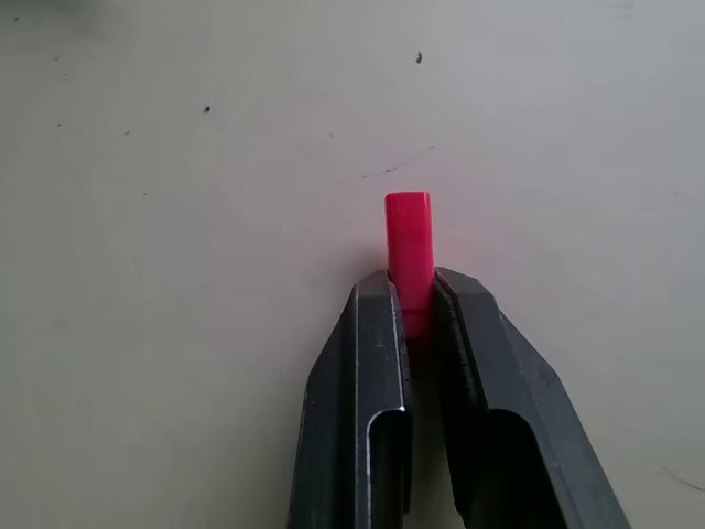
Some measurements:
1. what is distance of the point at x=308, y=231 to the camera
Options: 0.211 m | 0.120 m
0.120 m
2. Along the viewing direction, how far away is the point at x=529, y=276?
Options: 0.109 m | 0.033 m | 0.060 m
0.109 m
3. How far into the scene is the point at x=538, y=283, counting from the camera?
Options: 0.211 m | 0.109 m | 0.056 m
0.109 m
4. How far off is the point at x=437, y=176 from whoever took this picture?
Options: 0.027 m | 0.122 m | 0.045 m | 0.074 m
0.122 m
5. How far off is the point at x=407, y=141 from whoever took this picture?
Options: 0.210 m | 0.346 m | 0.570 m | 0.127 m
0.127 m
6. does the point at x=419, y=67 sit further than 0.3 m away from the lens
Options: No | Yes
No
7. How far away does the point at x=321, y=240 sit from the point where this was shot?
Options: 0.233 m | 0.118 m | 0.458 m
0.118 m
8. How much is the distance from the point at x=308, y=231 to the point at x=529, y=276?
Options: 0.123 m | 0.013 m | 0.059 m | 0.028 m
0.059 m
